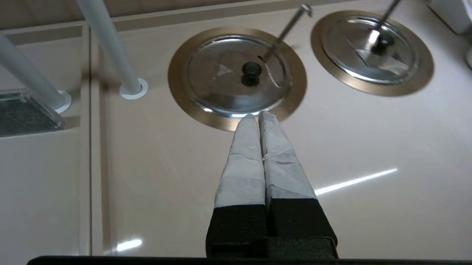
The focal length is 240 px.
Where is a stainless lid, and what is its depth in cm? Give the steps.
Location: (387, 70)
Edges: (313, 29), (430, 78)
Size in the image = sqrt((430 - 313)^2 + (78 - 29)^2) = 127 px
Real size: about 30.3 cm
Distance = focal length * real size / size in the image = 240 * 30.3 / 127 = 57.3 cm
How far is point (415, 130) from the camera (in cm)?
48.8
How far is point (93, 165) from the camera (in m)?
0.403
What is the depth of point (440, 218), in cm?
40.4
